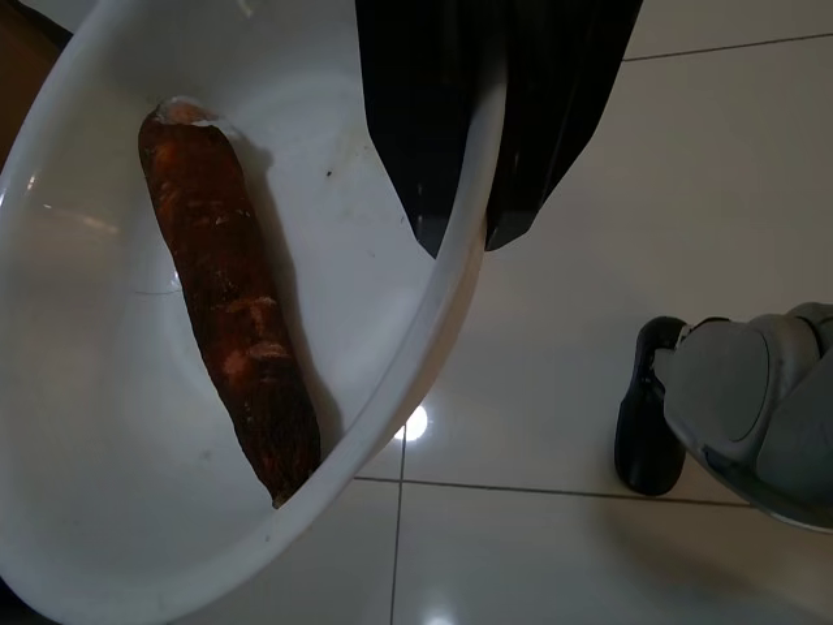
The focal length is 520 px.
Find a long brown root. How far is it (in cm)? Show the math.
Position in the image: (234, 324)
Edge pixels: (189, 314), (275, 287)
Size in pixels = sqrt((275 - 189)^2 + (314 - 287)^2) = 90 px
Real size: about 2.3 cm
Distance from the camera = focal length * real size / size in pixels = 520 * 2.3 / 90 = 13.3 cm
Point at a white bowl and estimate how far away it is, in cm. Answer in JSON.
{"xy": [80, 495], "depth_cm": 13.5}
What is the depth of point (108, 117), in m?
0.166
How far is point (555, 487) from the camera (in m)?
0.578
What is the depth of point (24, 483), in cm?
13.6
